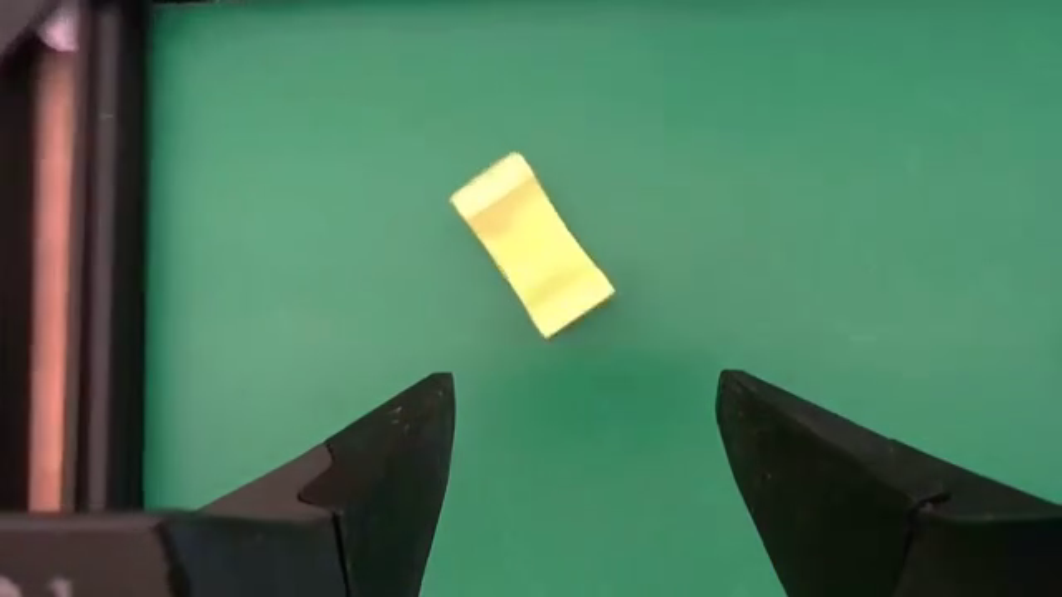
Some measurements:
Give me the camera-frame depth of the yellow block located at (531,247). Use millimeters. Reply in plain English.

196 mm.

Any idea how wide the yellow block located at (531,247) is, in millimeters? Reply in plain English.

Around 29 mm, I'd say.

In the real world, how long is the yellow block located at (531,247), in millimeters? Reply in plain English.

Maybe 61 mm.

